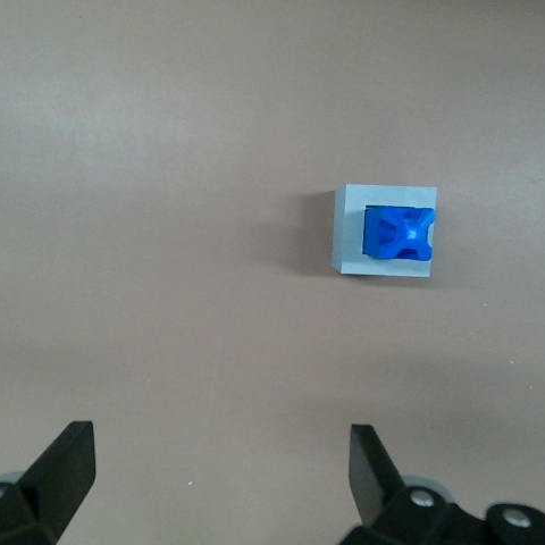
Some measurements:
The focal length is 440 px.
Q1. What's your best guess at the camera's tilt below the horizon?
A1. 84 deg

